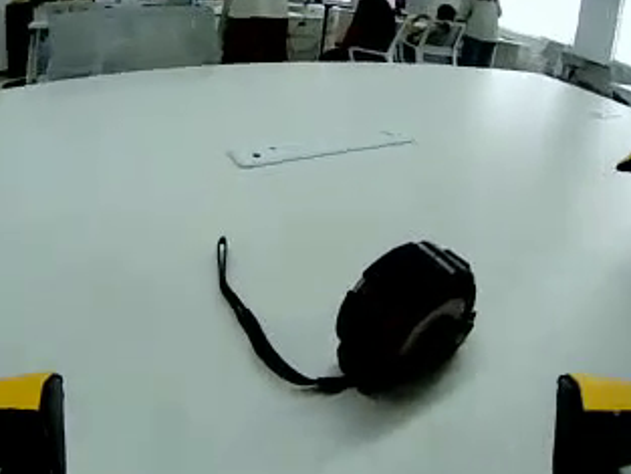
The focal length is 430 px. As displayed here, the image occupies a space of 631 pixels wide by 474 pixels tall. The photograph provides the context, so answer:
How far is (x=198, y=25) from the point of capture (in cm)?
101.8

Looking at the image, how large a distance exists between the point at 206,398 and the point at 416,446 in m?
0.12

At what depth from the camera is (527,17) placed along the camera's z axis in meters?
5.14

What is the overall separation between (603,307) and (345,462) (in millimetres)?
285

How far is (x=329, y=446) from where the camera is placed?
214 millimetres

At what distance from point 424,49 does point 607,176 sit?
167.06 inches

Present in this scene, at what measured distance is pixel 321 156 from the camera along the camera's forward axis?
566 millimetres

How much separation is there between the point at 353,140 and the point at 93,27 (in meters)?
0.76

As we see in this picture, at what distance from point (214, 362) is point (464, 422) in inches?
6.27

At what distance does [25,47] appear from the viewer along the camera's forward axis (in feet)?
12.21

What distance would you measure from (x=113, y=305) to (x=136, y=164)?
0.26 meters

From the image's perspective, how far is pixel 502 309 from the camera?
1.062ft

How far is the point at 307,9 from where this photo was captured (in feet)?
12.47

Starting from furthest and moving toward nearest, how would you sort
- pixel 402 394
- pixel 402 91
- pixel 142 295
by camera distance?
pixel 402 91 > pixel 142 295 > pixel 402 394

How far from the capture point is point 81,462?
179mm

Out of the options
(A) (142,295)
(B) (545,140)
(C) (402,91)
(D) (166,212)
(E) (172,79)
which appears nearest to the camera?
(A) (142,295)

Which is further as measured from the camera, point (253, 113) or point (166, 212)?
point (253, 113)

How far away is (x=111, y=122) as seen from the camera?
0.61 metres

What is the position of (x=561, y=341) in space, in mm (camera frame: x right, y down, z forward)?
(194, 89, 292)

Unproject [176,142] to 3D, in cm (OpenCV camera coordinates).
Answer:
(-19.4, -12.8, 55.7)

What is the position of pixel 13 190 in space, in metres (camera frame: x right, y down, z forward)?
(-0.349, -0.043, 0.397)

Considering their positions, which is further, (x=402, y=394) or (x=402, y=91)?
(x=402, y=91)

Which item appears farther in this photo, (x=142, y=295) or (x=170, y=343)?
(x=142, y=295)
